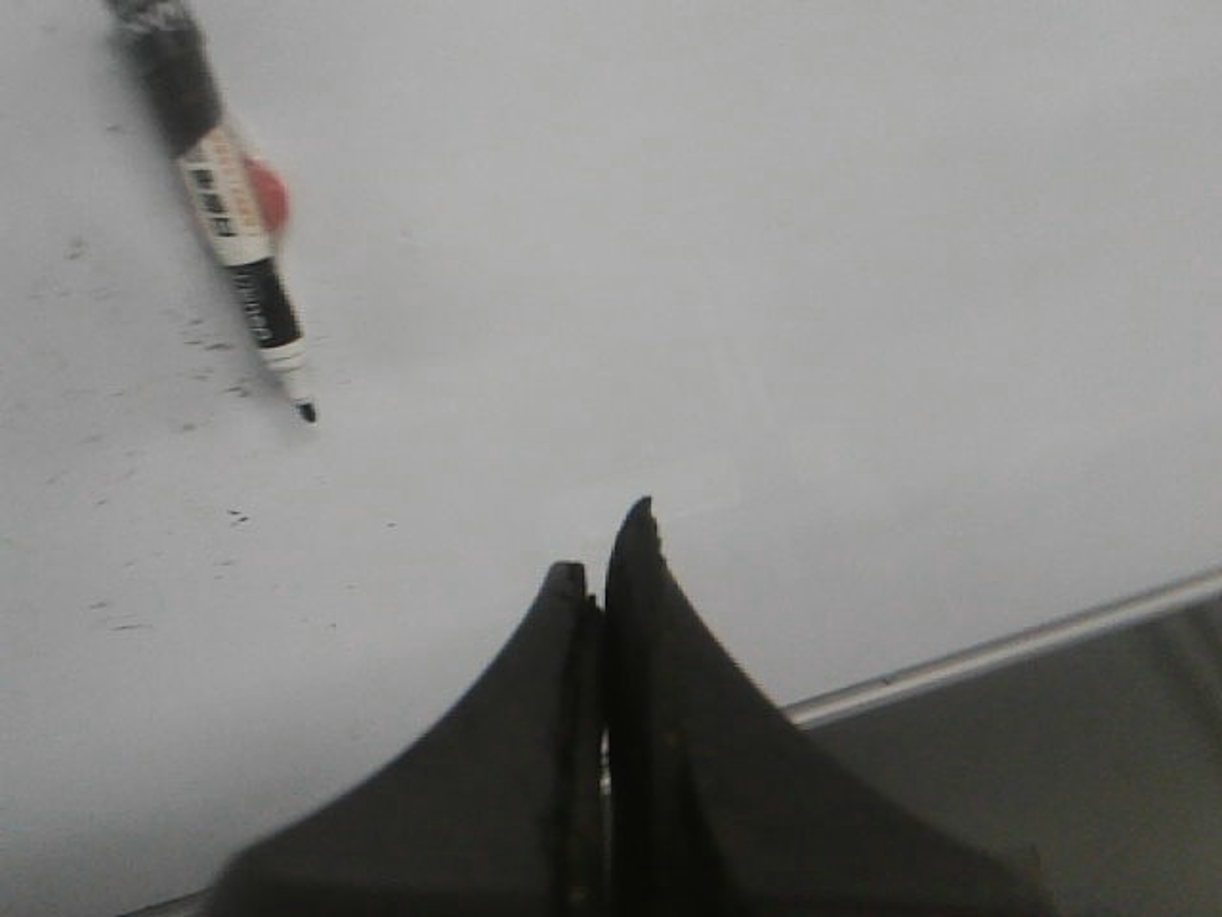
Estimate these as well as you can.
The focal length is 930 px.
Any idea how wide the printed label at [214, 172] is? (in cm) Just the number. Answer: 1.7
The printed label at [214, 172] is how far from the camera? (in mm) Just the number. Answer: 272
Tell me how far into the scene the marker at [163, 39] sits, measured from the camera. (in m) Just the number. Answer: 0.255
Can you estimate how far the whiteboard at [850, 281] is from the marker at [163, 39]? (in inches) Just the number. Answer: 9.7
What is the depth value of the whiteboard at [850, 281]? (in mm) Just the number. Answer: 367
